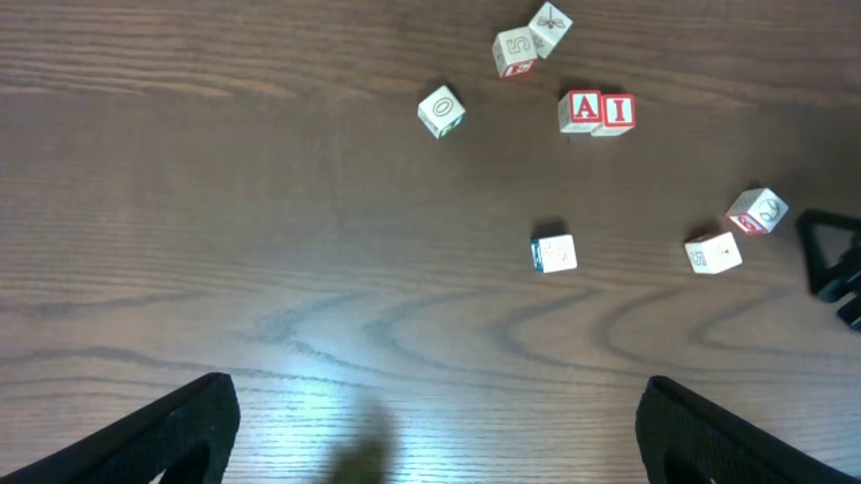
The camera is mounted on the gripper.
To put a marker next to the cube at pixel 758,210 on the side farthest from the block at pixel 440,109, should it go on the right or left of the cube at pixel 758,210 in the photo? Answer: right
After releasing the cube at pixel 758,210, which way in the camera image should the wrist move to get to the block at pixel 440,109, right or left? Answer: left
